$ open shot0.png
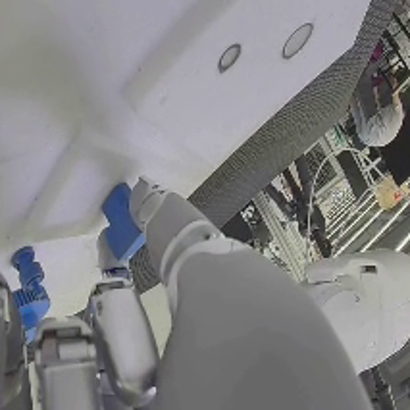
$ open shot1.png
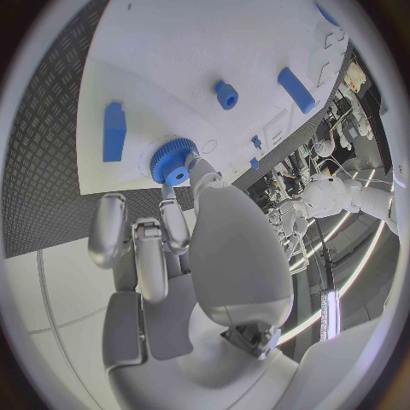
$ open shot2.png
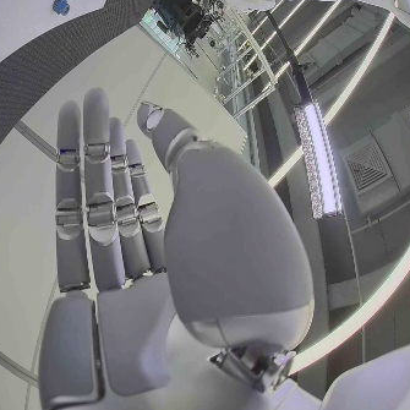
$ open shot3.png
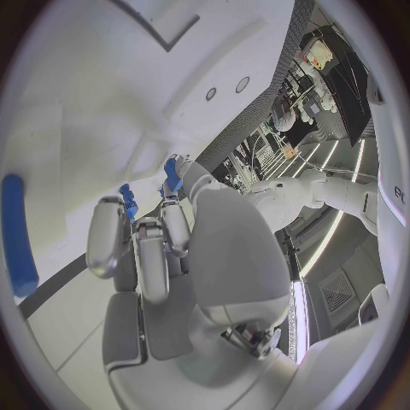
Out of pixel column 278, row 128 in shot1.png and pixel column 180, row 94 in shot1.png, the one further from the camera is pixel column 278, row 128 in shot1.png.
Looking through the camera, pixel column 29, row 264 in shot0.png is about 11.5 cm away.
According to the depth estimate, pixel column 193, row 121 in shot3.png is 11.7 cm from the camera.
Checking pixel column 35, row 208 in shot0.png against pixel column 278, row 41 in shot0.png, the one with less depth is pixel column 35, row 208 in shot0.png.
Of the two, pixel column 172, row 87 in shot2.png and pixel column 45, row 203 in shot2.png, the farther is pixel column 172, row 87 in shot2.png.
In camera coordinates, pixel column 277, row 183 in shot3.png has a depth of 23.7 cm.
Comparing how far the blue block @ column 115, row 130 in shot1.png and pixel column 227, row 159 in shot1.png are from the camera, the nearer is the blue block @ column 115, row 130 in shot1.png.
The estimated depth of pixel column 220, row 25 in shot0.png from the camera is 9.5 cm.
